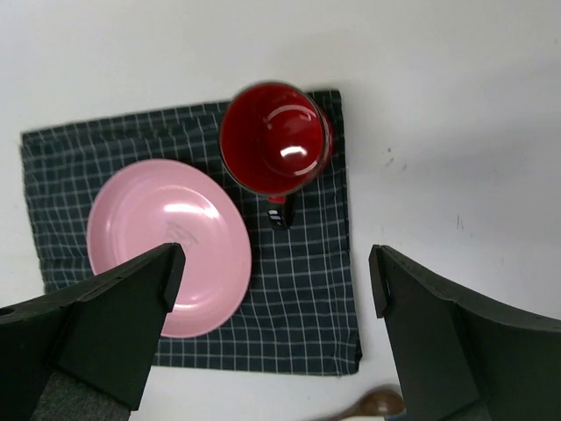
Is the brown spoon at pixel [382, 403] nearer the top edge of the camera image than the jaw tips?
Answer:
no
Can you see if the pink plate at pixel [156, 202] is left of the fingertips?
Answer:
yes
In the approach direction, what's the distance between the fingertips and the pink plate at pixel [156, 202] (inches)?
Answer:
6.9 inches
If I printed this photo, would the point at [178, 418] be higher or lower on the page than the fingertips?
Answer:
lower
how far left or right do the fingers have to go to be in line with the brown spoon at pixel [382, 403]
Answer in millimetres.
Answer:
right by 105 millimetres
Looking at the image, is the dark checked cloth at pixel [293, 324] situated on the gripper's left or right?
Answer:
right
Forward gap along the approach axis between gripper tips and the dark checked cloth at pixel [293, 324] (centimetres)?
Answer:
6.4 centimetres
